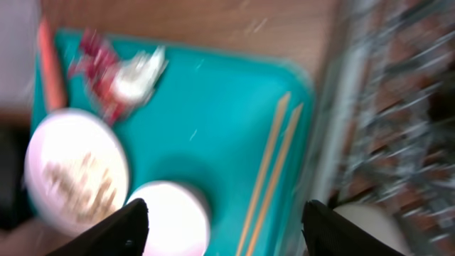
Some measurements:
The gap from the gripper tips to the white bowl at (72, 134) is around 35.5 centimetres.
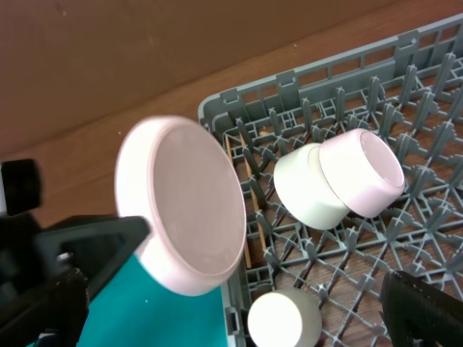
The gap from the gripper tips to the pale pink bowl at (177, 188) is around 18.3 centimetres.
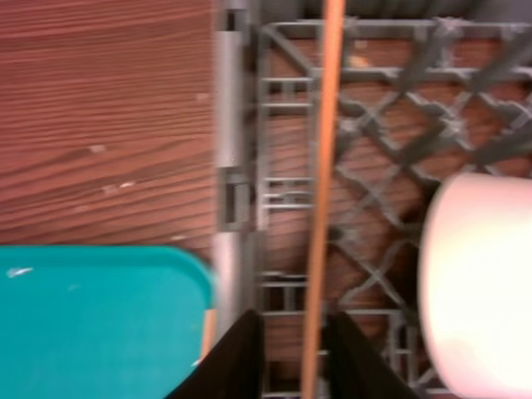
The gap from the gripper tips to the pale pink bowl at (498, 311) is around 10.2 centimetres.
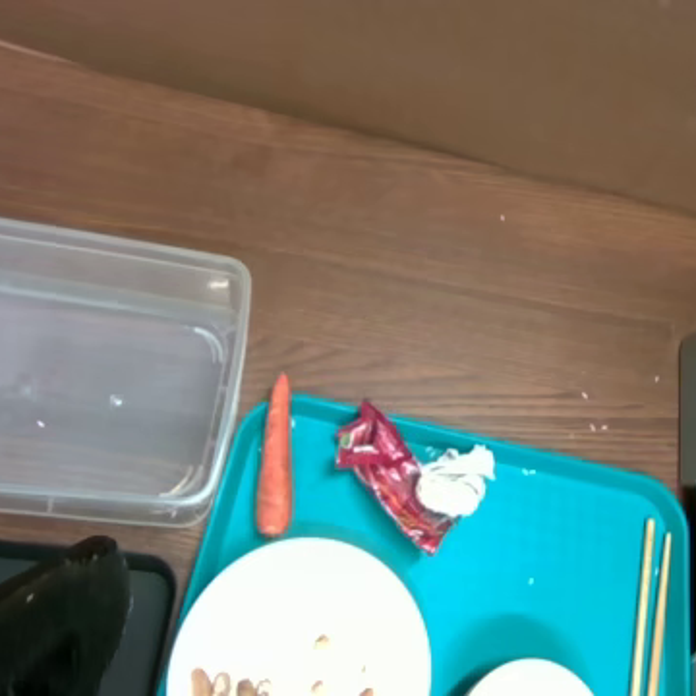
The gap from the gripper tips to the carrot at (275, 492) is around 41.3 centimetres.
